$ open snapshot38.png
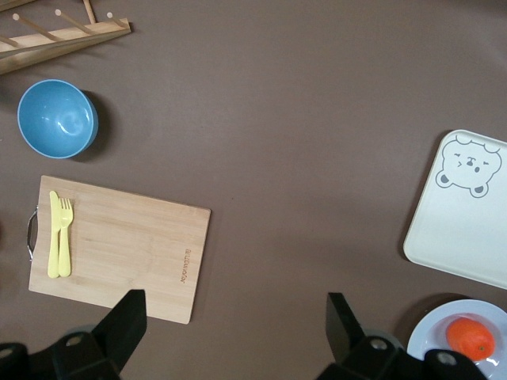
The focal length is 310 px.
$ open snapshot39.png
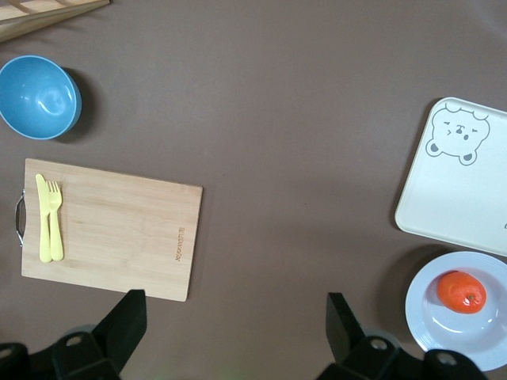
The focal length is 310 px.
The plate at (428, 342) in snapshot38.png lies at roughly 610 millimetres from the camera.
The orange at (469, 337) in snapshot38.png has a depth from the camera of 569 millimetres.
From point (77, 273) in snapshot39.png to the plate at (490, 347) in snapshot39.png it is 868 millimetres.
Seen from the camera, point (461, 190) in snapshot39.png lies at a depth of 600 millimetres.
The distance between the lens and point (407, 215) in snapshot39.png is 607 millimetres.
